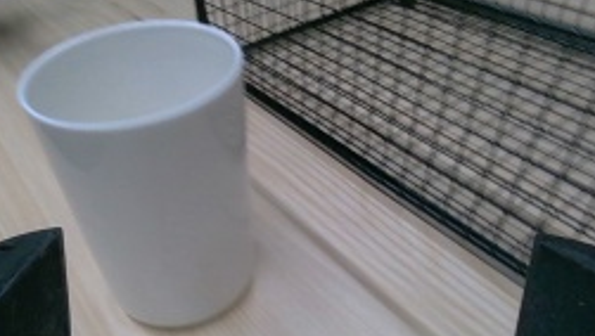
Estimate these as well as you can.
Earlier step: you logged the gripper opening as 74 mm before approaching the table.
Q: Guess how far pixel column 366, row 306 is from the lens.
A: 216 mm
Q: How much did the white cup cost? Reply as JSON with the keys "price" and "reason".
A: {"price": null, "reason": "The photo doesn't show what the cup cost."}
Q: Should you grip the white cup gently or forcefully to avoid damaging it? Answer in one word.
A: Gently
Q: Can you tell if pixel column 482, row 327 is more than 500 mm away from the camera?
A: nope
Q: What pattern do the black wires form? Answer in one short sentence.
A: The black wires form a crisscrossing grid.
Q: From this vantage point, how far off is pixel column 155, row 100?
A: 205 mm
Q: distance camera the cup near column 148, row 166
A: 148 mm
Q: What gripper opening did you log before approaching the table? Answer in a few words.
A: It was 74 mm.
